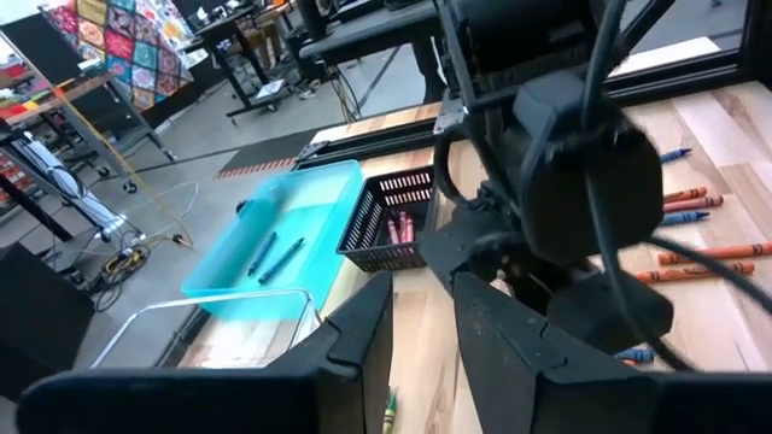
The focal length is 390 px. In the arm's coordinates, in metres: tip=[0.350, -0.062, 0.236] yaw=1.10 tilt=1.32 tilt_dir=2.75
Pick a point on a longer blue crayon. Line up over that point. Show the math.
Longer blue crayon: at (673, 218)
Going straight down, the gripper lands: below the picture
Gap right in the picture: about 0.217 m
Gap up in the picture: about 0.240 m
Picture right, in the arm's axes = (cos(yaw), sin(yaw)) = (cos(1.10), sin(1.10)) = (0.454, 0.891)
Picture up, in the arm's axes = (-sin(yaw), cos(yaw)) = (-0.891, 0.454)
Move = gap right * picture right + gap up * picture up = 0.217 * (0.454, 0.891) + 0.240 * (-0.891, 0.454) = (-0.115, 0.302) m
Goal = tip + move = (0.350, -0.062) + (-0.115, 0.302) = (0.235, 0.240) m
Distance to move = sqrt((-0.115)^2 + 0.302^2) = 0.323 m
Lined up already (within 0.02 m)? 0.323 >= 0.02, so no
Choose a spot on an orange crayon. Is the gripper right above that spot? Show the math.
Orange crayon: at (688, 273)
Going straight down, the gripper lands: below the picture
Gap right in the picture: about 0.192 m
Gap up in the picture: about 0.173 m
Picture right, in the arm's axes = (cos(yaw), sin(yaw)) = (cos(1.10), sin(1.10)) = (0.454, 0.891)
Picture up, in the arm's axes = (-sin(yaw), cos(yaw)) = (-0.891, 0.454)
Move = gap right * picture right + gap up * picture up = 0.192 * (0.454, 0.891) + 0.173 * (-0.891, 0.454) = (-0.067, 0.250) m
Goal = tip + move = (0.350, -0.062) + (-0.067, 0.250) = (0.283, 0.188) m
Distance to move = sqrt((-0.067)^2 + 0.250^2) = 0.259 m
Lined up (within 0.02 m)? 0.259 >= 0.02, so no
